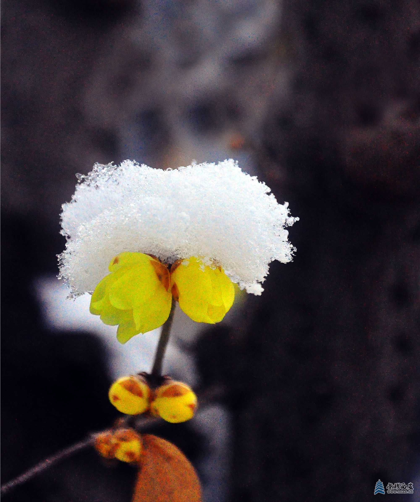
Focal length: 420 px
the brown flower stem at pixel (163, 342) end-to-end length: 1.4 centimeters.
